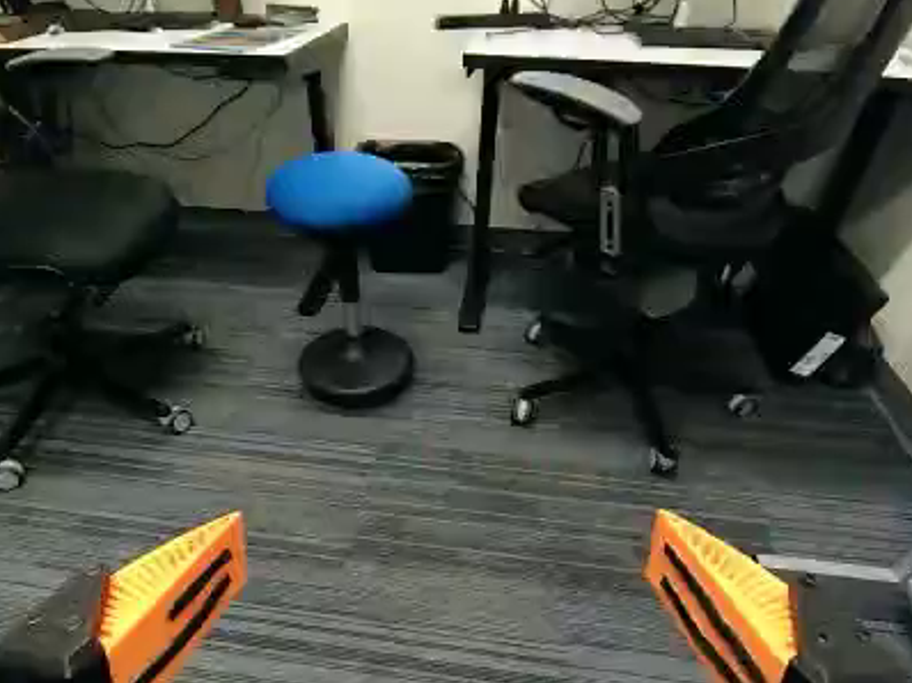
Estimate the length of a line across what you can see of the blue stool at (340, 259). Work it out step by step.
True span ~ 61.4 cm
Opposite edges: (339, 152), (343, 406)
Apparent span = sqrt((343 - 339)**2 + (406 - 152)**2) = 254 px
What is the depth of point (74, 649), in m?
0.111
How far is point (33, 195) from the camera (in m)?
1.172
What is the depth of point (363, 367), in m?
1.502
